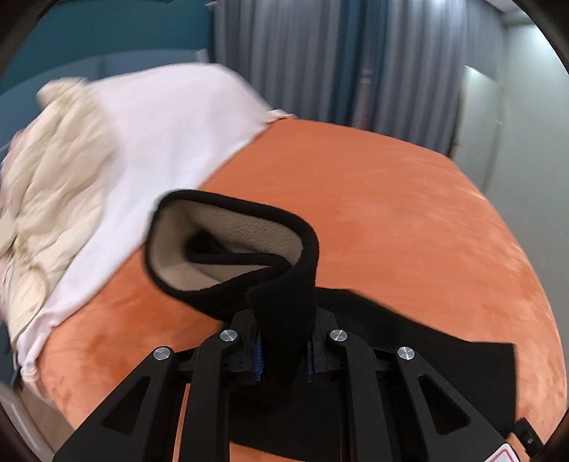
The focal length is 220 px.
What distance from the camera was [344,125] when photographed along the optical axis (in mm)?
1773

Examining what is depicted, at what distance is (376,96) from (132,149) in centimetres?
189.5

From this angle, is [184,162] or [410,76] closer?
[184,162]

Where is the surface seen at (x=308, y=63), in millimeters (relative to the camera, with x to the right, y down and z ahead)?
(199, -1555, 1501)

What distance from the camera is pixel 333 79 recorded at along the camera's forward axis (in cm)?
153.8

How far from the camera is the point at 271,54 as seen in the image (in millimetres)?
1516

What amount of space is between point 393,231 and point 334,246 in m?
0.163

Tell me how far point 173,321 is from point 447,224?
68.4 centimetres

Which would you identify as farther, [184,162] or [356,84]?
[356,84]

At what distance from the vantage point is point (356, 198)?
1.850 feet

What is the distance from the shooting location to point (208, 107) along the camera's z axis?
65.5 cm

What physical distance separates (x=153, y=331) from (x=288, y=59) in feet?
7.131

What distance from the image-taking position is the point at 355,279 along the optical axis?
1.137 feet

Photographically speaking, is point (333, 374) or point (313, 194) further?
point (313, 194)

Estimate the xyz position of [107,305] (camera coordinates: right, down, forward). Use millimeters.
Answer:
(-290, 107, 259)

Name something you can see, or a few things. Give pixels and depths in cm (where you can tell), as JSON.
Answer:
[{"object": "pants", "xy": [426, 352], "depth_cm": 22.3}, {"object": "crumpled cream quilt", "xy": [46, 184]}, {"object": "teal wall", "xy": [89, 36]}, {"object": "white sheet", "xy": [159, 142], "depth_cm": 49.1}]

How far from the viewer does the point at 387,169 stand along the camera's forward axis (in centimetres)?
77.5

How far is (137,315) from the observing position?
0.259 m
